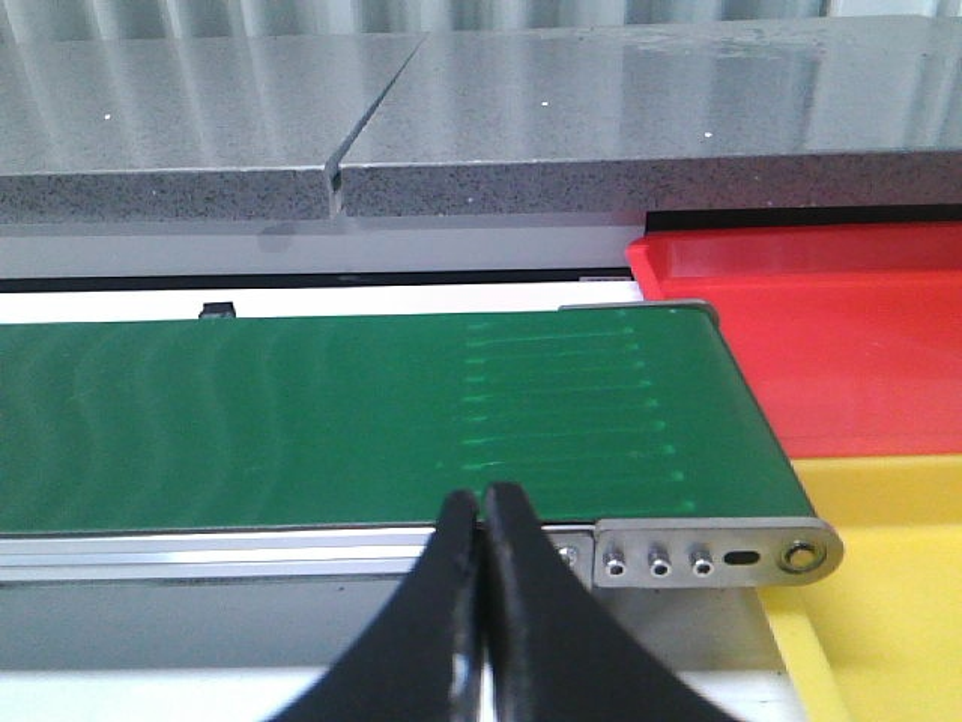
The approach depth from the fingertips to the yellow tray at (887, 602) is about 14.7 cm.
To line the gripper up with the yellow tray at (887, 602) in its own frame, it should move 16.1 cm right and 13.1 cm down.
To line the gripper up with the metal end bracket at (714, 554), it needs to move 7.5 cm right.
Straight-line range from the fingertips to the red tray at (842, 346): 41.7 cm.
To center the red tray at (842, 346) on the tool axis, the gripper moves 22.3 cm right and 9.4 cm down.
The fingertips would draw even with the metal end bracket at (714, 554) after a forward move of 10.9 cm.
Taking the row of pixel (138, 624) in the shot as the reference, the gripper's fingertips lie above it.
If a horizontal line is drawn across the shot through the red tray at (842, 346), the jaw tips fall below it.
